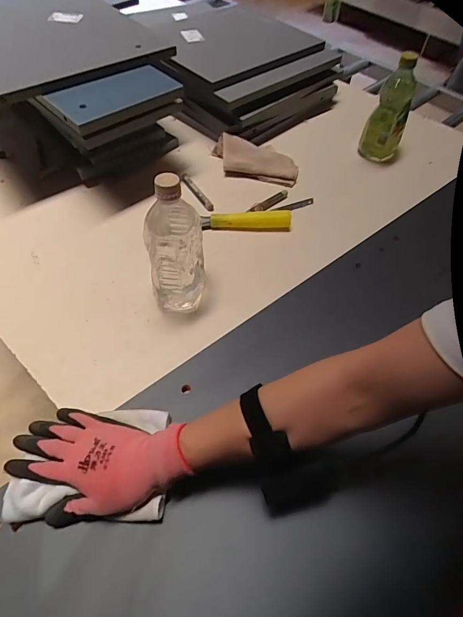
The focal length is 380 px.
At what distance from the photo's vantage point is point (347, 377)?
33.3cm

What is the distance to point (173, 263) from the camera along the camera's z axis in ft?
1.722

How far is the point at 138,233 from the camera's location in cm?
66.3

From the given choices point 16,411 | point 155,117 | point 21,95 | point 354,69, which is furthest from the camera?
point 354,69

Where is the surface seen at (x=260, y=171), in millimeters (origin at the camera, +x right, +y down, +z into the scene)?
(57, -275, 771)

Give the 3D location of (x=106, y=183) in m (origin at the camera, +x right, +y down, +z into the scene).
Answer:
(-0.242, -0.241, 0.741)

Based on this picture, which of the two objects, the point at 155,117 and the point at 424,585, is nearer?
the point at 424,585

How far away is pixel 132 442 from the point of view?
1.316ft

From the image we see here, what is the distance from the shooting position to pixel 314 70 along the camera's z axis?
34.82 inches

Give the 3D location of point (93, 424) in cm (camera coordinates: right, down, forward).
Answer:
(-15.3, 12.9, 42.6)

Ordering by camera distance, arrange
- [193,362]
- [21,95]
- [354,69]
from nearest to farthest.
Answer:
[193,362] < [21,95] < [354,69]

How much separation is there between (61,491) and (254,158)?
25.74 inches

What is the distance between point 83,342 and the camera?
54.2cm

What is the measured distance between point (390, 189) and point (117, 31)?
670 millimetres

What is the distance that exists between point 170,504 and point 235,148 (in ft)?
2.164

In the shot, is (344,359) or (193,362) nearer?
(344,359)

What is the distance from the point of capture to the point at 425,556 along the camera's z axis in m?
0.389

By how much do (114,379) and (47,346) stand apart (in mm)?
110

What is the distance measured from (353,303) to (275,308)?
0.125m

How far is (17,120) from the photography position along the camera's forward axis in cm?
85.5

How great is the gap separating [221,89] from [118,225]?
355 mm

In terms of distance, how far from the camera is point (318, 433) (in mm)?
334

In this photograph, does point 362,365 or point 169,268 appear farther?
point 169,268
